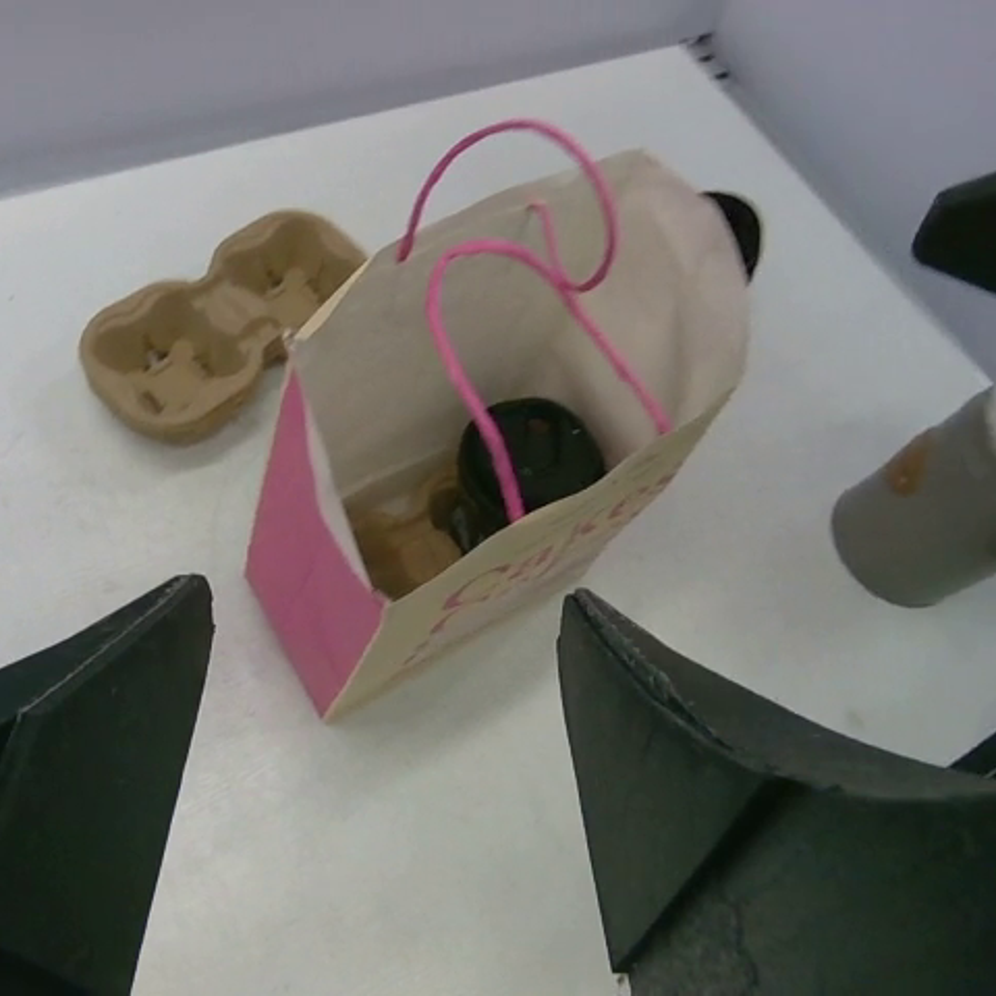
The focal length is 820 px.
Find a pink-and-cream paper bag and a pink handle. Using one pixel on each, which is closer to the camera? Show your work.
Pink-and-cream paper bag: at (635, 343), depth ≈ 42.7 cm
Pink handle: at (484, 247), depth ≈ 35.0 cm
Comparison: 35.0 < 42.7
Answer: pink handle
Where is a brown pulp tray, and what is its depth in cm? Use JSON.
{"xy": [175, 353], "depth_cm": 57.6}
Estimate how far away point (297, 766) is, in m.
0.49
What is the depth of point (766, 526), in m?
0.62
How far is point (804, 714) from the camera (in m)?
0.56
